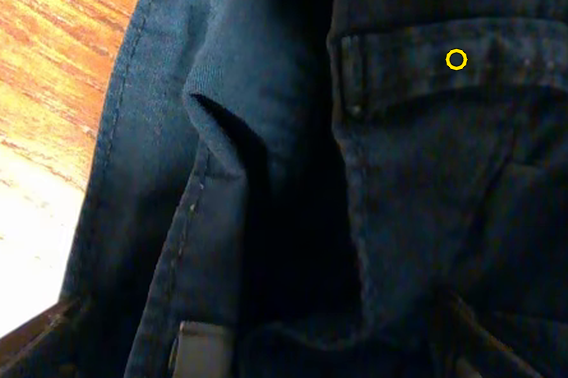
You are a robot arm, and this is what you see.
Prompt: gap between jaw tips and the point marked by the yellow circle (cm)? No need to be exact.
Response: 8 centimetres away.

